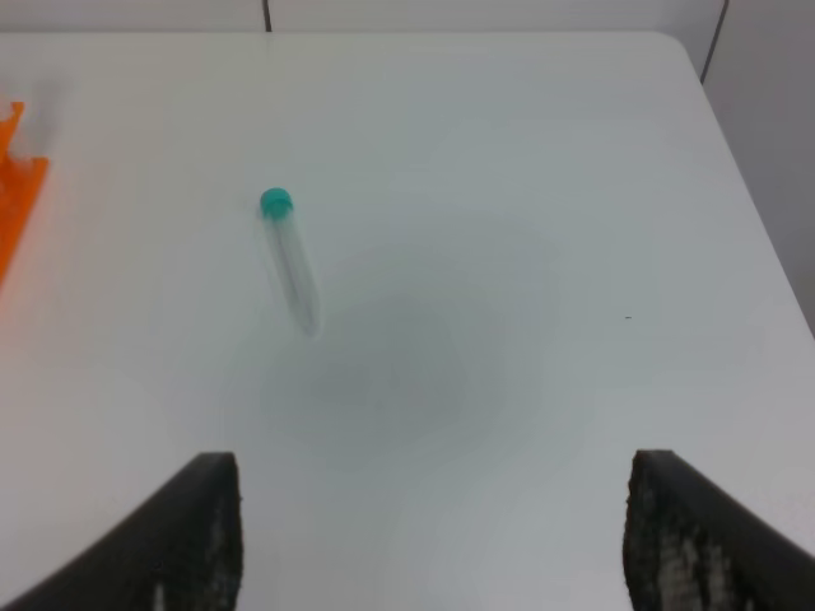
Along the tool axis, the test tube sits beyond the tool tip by 371 mm.
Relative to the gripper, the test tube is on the left.
